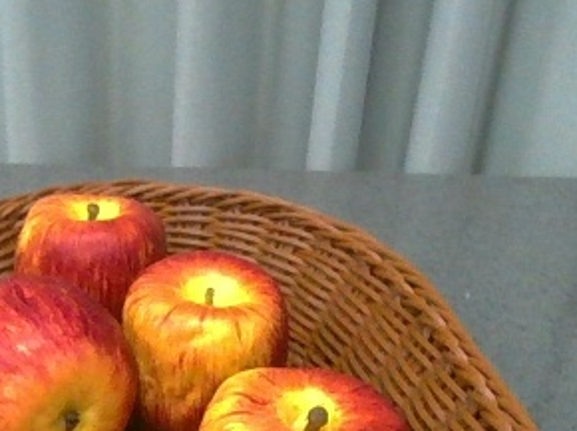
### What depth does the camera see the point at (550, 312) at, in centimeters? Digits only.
47.3

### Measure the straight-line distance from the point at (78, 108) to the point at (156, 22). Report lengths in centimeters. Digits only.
9.2

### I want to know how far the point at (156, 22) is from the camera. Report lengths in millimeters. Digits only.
626

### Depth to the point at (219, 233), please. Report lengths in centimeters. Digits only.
41.0

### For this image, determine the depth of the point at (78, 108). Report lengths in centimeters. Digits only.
64.1

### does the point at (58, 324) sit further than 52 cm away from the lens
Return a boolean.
False

